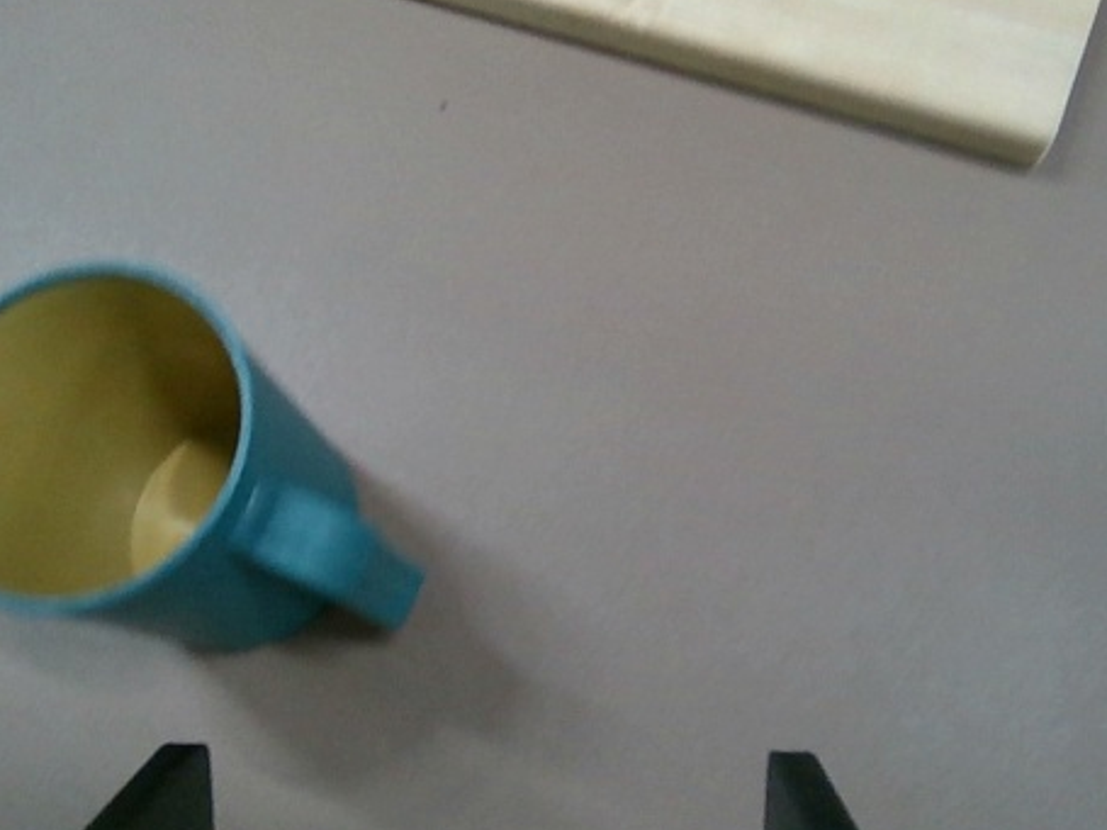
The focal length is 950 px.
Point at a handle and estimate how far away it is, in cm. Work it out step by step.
Pixel: (295, 534)
Edge pixels: (312, 589), (352, 508)
Apparent size = sqrt((352 - 312)**2 + (589 - 508)**2) = 90 px
Real size ~ 2.0 cm
Depth = focal length * real size / apparent size = 950 * 2.0 / 90 = 21.1 cm
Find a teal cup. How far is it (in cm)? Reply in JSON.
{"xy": [108, 461], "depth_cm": 27.3}
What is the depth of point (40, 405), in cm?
24.3
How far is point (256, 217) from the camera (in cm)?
33.6
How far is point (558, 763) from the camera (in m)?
0.266
